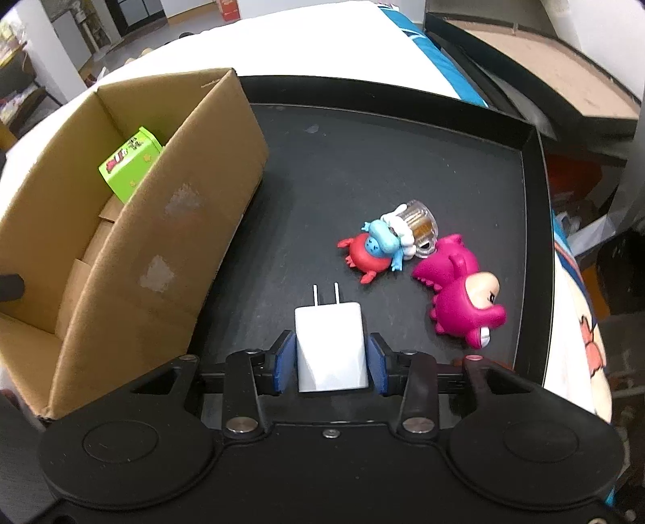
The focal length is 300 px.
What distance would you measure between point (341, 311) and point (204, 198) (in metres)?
0.093

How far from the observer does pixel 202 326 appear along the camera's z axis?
186 mm

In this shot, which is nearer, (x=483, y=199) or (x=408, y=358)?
(x=408, y=358)

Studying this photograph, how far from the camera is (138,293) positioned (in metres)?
0.116

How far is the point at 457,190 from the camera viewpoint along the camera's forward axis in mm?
210

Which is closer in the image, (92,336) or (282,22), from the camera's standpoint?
(92,336)

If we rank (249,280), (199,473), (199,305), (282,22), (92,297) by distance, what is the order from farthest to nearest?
(282,22)
(249,280)
(199,305)
(92,297)
(199,473)

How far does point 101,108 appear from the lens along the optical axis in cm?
17.5

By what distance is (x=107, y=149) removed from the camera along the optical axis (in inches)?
7.92

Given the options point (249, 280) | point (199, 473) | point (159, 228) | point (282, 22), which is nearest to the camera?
point (199, 473)

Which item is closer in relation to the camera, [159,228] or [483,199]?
[159,228]

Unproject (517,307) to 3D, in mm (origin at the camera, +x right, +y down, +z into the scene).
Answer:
(125, 27, 173)

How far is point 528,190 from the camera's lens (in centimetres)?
20.0

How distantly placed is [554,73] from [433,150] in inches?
16.33

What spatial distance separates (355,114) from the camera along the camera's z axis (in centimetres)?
24.8

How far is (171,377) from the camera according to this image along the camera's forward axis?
0.080 m

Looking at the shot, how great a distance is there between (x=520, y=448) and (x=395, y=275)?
15.0cm

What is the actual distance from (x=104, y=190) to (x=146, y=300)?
0.176 metres

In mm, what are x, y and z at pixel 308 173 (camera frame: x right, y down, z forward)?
(-17, -73, 226)

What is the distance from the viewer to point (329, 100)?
247 millimetres

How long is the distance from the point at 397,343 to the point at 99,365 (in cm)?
15.9

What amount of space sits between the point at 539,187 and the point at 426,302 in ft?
0.417

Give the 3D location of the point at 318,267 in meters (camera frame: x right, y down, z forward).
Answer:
(-0.008, 0.000, 0.196)
